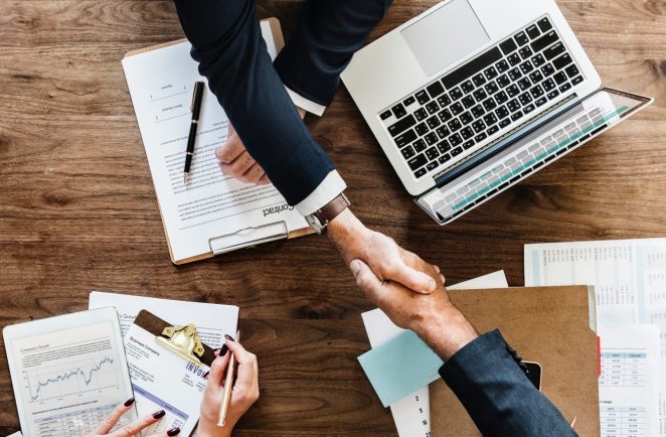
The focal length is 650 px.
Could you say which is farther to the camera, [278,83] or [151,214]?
[151,214]

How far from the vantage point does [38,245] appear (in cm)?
129

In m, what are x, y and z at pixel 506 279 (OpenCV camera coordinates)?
(0.34, 0.12, 1.26)

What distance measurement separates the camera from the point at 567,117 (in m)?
1.19

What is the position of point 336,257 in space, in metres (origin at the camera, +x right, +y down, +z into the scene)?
(0.01, 0.08, 1.27)

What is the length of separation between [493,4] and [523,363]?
65cm

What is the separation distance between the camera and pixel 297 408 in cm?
128

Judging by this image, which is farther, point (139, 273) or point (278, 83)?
point (139, 273)

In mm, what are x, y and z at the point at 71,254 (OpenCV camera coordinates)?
(-519, 71, 1292)

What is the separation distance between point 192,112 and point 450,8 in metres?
0.53

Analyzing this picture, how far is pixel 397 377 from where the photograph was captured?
1.26 metres

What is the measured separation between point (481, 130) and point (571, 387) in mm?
512

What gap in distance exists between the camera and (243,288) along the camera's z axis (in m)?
1.28

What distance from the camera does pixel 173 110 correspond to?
127cm

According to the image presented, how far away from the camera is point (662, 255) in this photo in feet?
4.10

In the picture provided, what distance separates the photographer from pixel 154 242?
1.28m

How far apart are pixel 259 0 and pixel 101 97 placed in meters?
0.36

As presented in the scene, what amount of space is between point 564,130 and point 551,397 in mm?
500

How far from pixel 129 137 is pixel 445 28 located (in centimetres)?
65

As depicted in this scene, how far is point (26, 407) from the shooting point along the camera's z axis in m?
1.29
